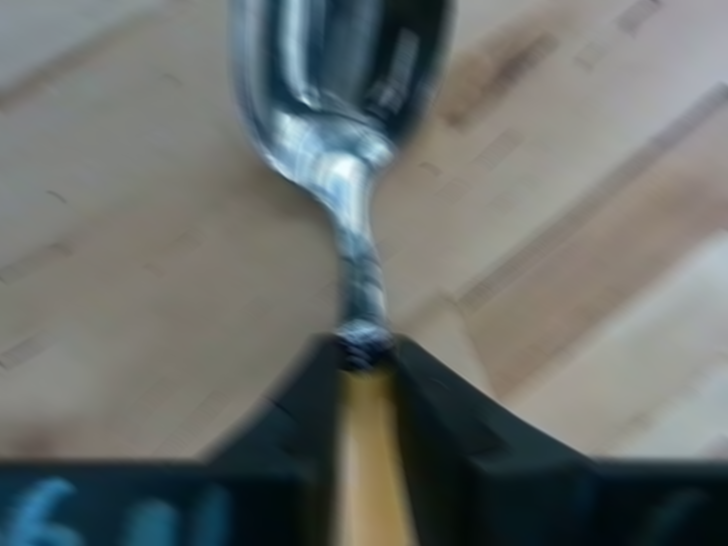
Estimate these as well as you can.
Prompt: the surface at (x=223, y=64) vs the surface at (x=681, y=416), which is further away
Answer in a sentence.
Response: The surface at (x=681, y=416), it's more distant.

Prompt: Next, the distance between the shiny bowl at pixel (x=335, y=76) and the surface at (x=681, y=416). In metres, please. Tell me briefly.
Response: Looks like 0.13 m.

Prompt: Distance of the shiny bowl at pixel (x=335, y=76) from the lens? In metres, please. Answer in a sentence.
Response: The depth is 0.07 m.

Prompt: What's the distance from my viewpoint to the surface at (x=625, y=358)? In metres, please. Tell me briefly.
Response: Somewhere near 0.13 m.

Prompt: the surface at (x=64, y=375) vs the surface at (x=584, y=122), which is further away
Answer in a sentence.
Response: It's the surface at (x=584, y=122).

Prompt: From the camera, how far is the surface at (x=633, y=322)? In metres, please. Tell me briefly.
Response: About 0.12 m.

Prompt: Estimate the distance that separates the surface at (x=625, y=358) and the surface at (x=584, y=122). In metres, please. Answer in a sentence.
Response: It's about 0.06 m.

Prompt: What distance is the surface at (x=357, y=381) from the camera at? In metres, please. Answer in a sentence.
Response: I'd say 0.09 m.

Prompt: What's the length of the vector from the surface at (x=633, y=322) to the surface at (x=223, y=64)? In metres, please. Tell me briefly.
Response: 0.11 m

